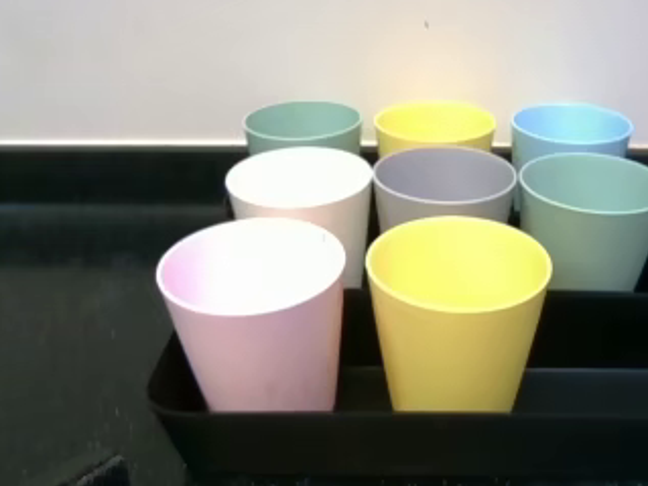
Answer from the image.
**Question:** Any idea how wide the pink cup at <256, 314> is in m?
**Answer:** 0.066 m

